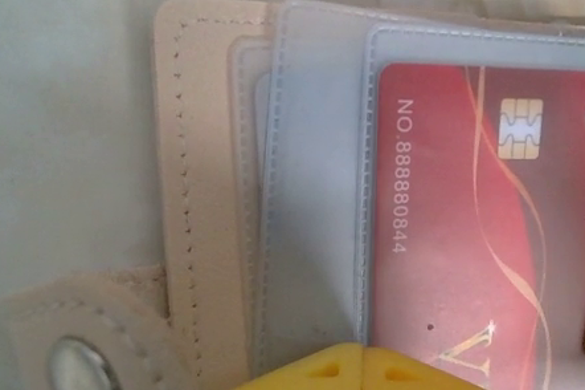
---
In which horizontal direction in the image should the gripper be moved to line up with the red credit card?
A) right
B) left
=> A)
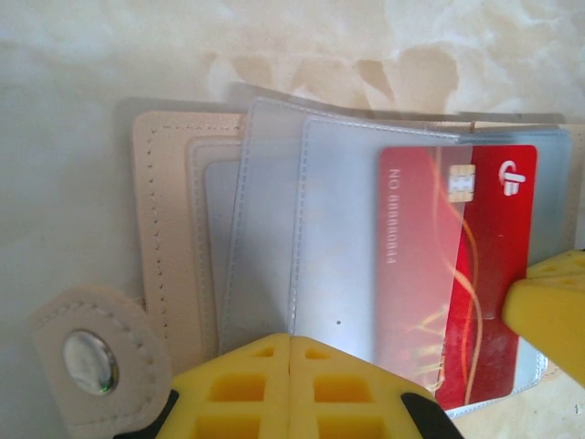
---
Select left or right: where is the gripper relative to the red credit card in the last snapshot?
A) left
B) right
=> A)
